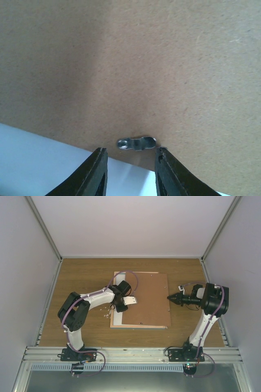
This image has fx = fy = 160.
Q: Tell me by how much the surface at <35, 184> is farther from the camera than the surface at <252, 165>. [centimetres] A rough figure will do. Use a full sentence.
A: Measured from the camera, the surface at <35, 184> sits behind the surface at <252, 165> by 2 cm.
Q: What's the distance to the pale sheet seen at <41, 163> from the camera position? [centimetres] A rough figure will do. Use a full sentence.
A: Relative to the camera, the pale sheet seen at <41, 163> sits at a depth of 12 cm.
Q: Depth reading at the surface at <190, 15>? [centimetres] A rough figure will do. Use a full sentence.
A: The surface at <190, 15> appears at a camera distance of 8 cm.
Q: How far is the surface at <21, 124> from where the picture was taken? [centimetres] A rough figure will do. Use a full sentence.
A: The depth of the surface at <21, 124> is 10 cm.
Q: What's the camera depth reading for the surface at <131, 130>? [centimetres] A rough figure will do. Use a full sentence.
A: The surface at <131, 130> has a depth from the camera of 10 cm.
Q: Depth of the surface at <54, 160> from the viewer? [centimetres] A rough figure will do. Use a full sentence.
A: Seen from the camera, the surface at <54, 160> lies at a depth of 11 cm.
